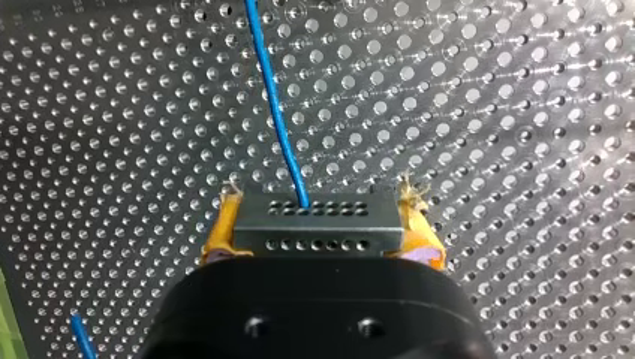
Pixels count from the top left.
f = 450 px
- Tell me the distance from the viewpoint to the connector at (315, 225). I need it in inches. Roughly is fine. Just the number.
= 4
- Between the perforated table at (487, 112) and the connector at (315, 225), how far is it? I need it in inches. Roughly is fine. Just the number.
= 9
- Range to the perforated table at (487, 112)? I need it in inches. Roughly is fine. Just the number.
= 11
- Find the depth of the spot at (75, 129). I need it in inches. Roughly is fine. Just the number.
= 15
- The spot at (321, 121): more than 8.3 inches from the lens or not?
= yes
